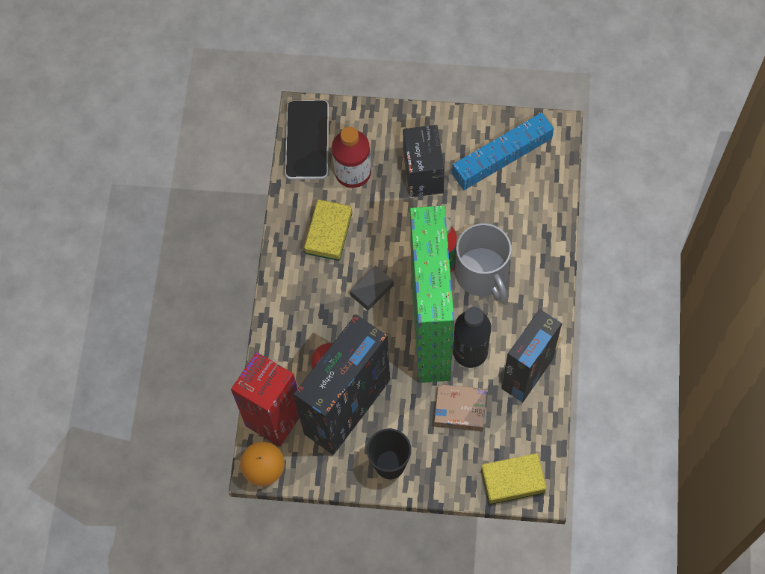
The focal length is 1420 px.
The estimated distance from the phone located at column 307, row 140 to the sponge located at column 513, row 478 is 0.7 meters.
The direct distance between the box located at column 267, row 398 and the spot at column 500, row 264 works out to 0.5 meters.
The distance between the lens and the spot at column 265, row 171 is 3.2 meters.
By my estimate, the spot at column 75, row 190 is 3.2 meters from the camera.
The straight-line distance between the spot at column 358, row 134 and the spot at column 265, row 171 is 0.9 meters.
